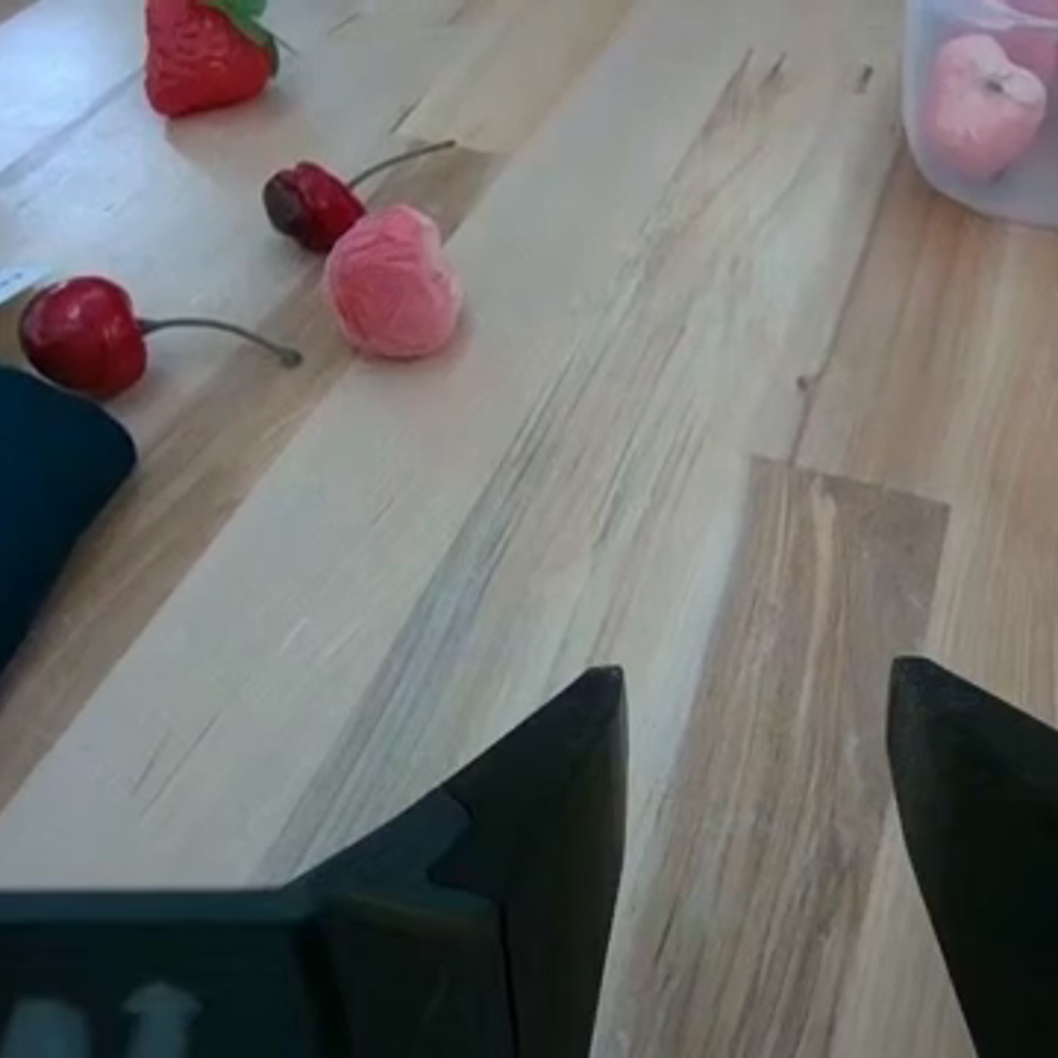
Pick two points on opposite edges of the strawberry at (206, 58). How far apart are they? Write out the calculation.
Physical span ≈ 3.4 cm
Endpoints: (148, 58), (277, 58)
Span in the image = 277 - 148 = 129 px
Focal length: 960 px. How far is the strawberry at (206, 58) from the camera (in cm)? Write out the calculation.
Distance = focal length × physical span / span in the image = 960 × 3.4 / 129 = 25.3 cm
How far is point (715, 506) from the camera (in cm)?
18.4
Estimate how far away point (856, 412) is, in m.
0.199
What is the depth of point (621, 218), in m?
0.241
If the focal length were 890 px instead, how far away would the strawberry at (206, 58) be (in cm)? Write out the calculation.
Distance = focal length × physical span / span in the image = 890 × 3.4 / 129 = 23.5 cm
